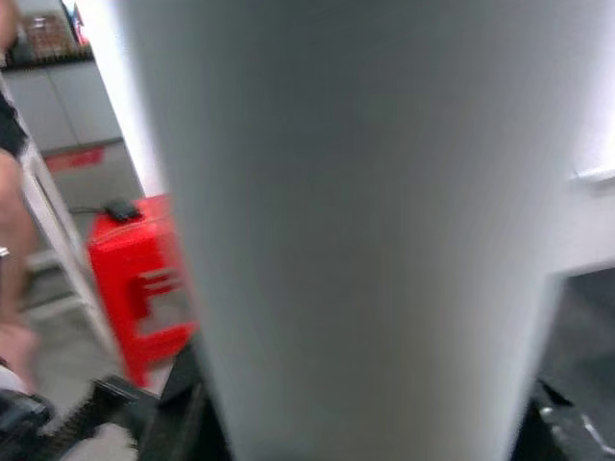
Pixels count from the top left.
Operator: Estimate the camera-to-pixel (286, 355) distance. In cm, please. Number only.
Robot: 5.4
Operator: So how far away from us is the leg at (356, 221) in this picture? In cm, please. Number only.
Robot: 4.4
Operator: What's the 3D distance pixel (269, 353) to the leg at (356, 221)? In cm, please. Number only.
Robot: 2.4
